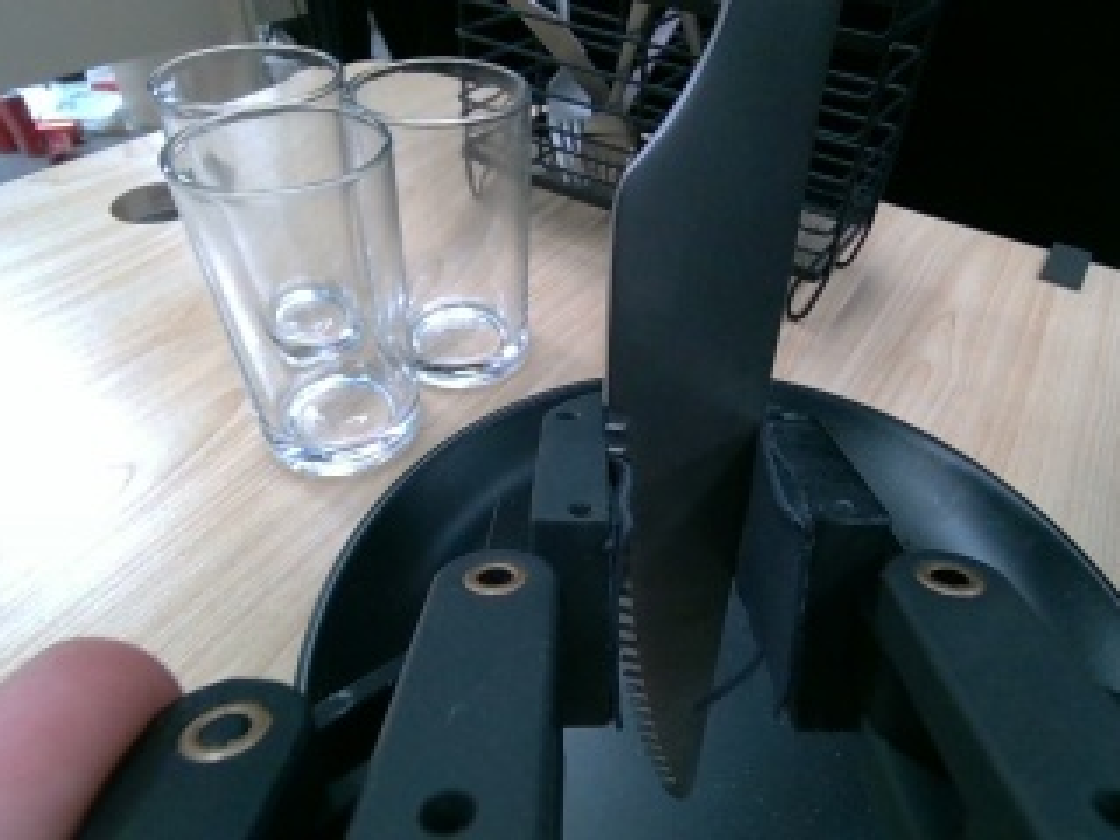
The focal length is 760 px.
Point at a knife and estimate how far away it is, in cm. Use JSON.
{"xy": [708, 197], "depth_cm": 8.3}
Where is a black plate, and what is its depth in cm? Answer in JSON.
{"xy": [775, 778], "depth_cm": 19.2}
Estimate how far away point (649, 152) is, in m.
0.080
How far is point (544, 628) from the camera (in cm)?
6.5
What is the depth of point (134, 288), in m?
0.348
